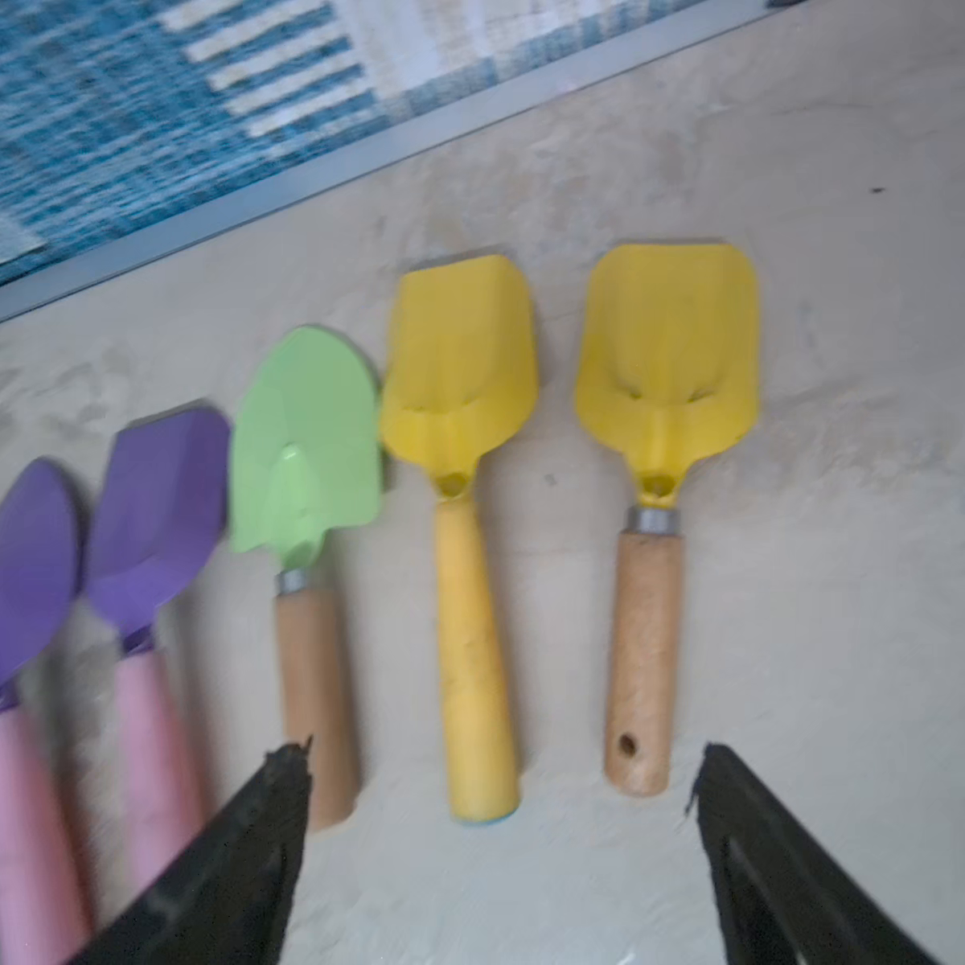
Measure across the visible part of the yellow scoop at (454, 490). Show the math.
True span ~ 17.3 cm
Edge pixels: (444, 729), (465, 259)
Apparent span = sqrt((465 - 444)**2 + (729 - 259)**2) = 470 px
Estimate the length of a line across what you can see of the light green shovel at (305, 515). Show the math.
True span ~ 16.5 cm
Edge pixels: (305, 327), (305, 741)
Apparent span = 741 - 327 = 414 px
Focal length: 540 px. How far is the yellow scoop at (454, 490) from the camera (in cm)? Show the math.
Depth = focal length * true span / apparent span = 540 * 17.3 / 470 = 19.9 cm
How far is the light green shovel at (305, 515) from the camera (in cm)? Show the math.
Depth = focal length * true span / apparent span = 540 * 16.5 / 414 = 21.5 cm
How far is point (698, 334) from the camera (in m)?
0.195
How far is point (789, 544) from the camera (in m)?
0.197
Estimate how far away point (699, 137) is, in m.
0.231
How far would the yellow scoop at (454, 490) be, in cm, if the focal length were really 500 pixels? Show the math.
Depth = focal length * true span / apparent span = 500 * 17.3 / 470 = 18.4 cm
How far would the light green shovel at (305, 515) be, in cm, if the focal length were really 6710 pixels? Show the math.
Depth = focal length * true span / apparent span = 6710 * 16.5 / 414 = 267.4 cm
